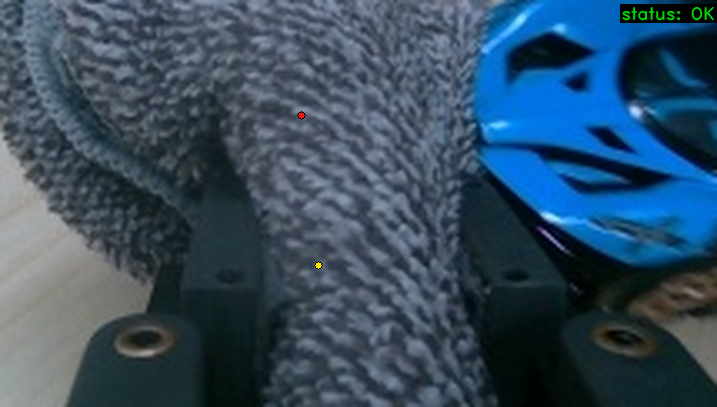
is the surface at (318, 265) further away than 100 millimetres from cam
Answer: No
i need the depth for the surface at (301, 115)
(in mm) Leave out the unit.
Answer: 85
